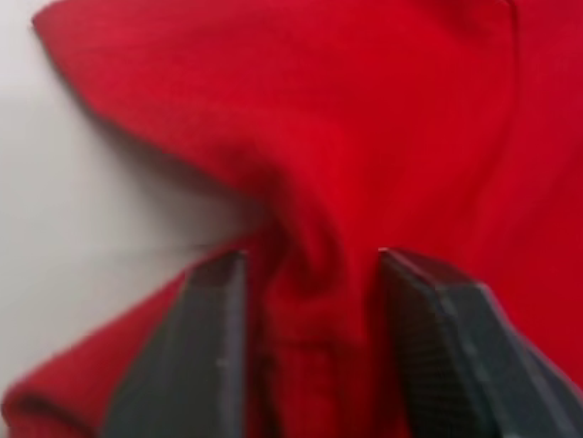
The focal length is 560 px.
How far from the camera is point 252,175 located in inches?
3.97

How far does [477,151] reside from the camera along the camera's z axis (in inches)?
5.00

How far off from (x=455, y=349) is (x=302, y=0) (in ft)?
0.31

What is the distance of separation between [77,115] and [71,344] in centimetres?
5.1

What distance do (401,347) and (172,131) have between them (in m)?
0.06

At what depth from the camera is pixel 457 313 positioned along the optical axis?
70mm

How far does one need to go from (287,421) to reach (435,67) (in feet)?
0.32

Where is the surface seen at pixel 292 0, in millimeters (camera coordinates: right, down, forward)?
(0, -51, 132)

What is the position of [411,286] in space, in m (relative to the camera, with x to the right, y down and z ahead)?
(0.016, 0.009, 0.077)

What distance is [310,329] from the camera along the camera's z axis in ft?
0.27

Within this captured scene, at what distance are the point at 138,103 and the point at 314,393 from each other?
2.71 inches

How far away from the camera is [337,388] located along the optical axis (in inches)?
3.14

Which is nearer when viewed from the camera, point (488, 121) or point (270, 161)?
point (270, 161)

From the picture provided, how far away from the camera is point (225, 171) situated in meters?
0.10

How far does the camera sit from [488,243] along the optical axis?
116mm

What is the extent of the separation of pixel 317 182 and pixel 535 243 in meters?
0.06

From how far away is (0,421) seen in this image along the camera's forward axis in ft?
0.27

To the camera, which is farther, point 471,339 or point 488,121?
point 488,121

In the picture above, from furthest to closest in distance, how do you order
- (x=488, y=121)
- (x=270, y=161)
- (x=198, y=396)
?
1. (x=488, y=121)
2. (x=270, y=161)
3. (x=198, y=396)

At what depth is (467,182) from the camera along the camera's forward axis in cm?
12.1

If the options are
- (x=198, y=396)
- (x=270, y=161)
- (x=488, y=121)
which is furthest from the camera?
(x=488, y=121)

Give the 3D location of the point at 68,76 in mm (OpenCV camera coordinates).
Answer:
(-49, -31, 119)

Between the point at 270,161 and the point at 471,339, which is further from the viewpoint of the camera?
the point at 270,161
